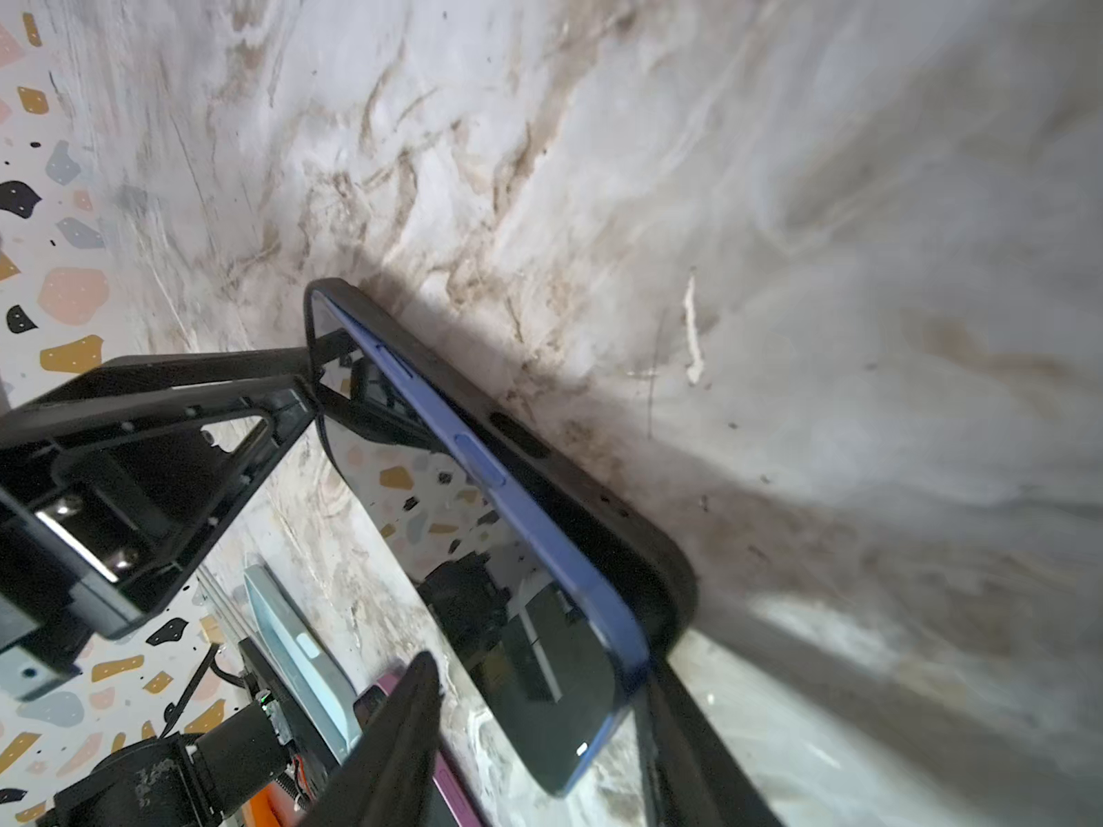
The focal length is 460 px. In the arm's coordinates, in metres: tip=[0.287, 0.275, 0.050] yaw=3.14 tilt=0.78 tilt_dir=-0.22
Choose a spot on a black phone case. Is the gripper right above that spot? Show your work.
Black phone case: at (626, 546)
Spot straight below the gripper: (617, 598)
Offset right in the picture: about 0.008 m
Offset up in the picture: about 0.023 m
Picture right, in the arm's axes = (cos(yaw), sin(yaw)) = (cos(3.14), sin(3.14)) = (-1.000, 0.002)
Picture up, in the arm's axes = (-sin(yaw), cos(yaw)) = (-0.002, -1.000)
Move = offset right * picture right + offset up * picture up = 0.008 * (-1.000, 0.002) + 0.023 * (-0.002, -1.000) = (-0.008, -0.023) m
Target = tip + move = (0.287, 0.275) + (-0.008, -0.023) = (0.279, 0.252) m
Length of the move = sqrt((-0.008)^2 + (-0.023)^2) = 0.024 m
Lined up (within 0.02 m)? 0.024 >= 0.02, so no
